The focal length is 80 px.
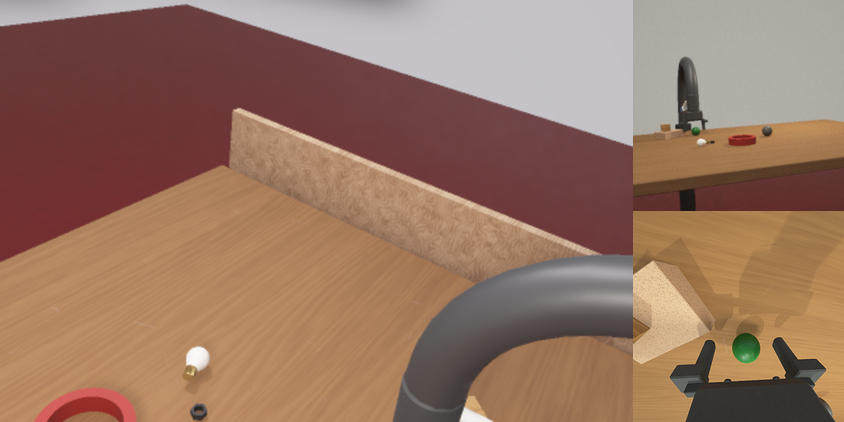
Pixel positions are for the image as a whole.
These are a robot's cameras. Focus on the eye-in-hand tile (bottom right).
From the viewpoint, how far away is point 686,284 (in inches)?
3.39

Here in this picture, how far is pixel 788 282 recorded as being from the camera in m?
0.098

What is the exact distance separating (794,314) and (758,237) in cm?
10.7

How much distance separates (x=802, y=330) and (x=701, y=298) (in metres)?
0.162

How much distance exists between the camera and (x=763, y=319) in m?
0.118

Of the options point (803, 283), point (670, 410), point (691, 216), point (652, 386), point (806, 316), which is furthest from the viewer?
point (670, 410)

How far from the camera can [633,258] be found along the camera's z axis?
3.16 inches

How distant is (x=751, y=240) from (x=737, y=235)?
0.014 m

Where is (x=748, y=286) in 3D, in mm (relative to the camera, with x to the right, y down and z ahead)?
(13, -37, 97)

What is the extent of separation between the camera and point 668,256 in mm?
81

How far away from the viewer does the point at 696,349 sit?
0.136 metres

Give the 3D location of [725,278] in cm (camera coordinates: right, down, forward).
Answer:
(-1.5, -4.4, 9.2)

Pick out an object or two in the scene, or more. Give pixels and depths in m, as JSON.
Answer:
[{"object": "box", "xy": [666, 310], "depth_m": 0.075}, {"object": "ball", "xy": [746, 348], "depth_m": 0.094}]

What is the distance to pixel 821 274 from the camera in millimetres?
96

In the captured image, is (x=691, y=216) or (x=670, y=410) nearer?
(x=691, y=216)

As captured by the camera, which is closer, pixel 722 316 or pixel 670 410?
pixel 722 316

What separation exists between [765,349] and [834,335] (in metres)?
0.123

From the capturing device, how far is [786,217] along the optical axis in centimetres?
7.4
